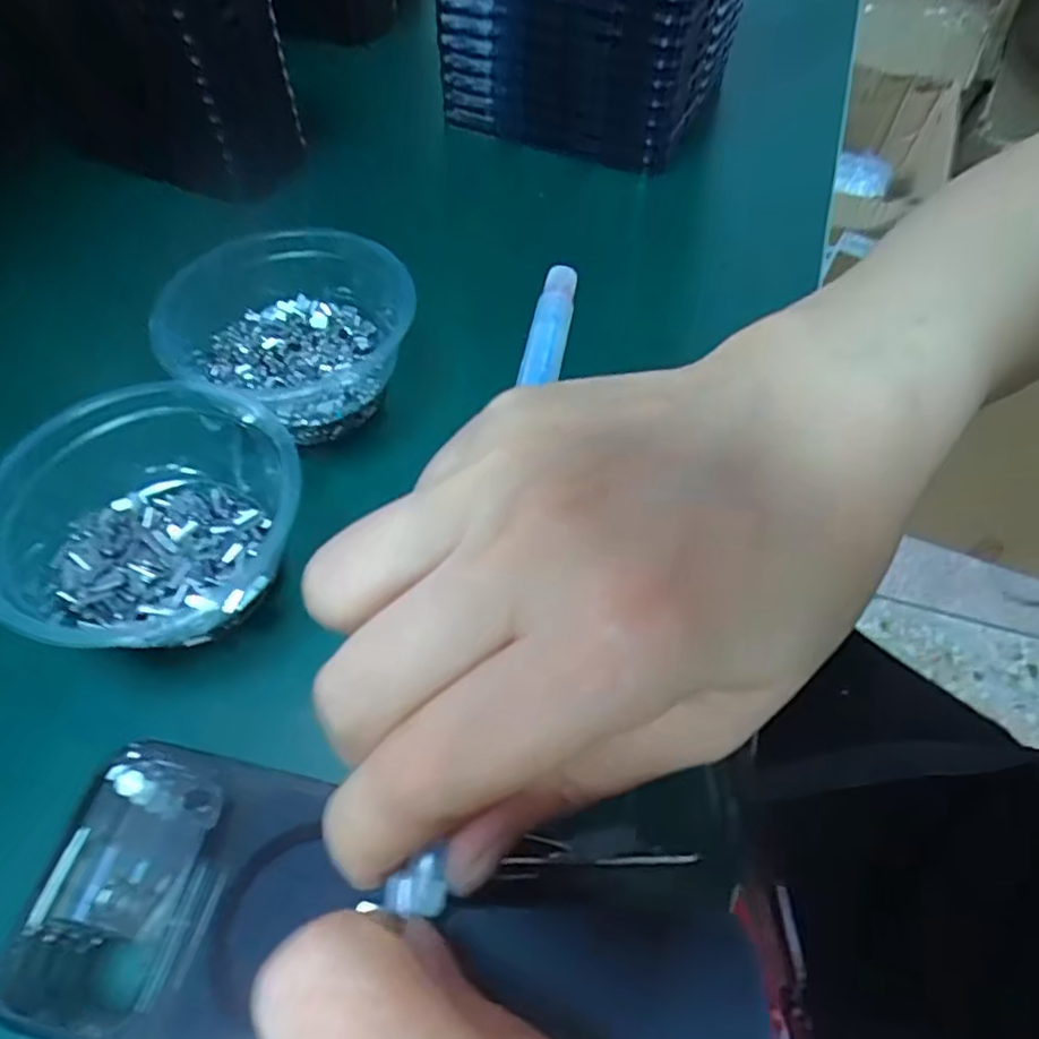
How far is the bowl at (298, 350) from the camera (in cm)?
33.8
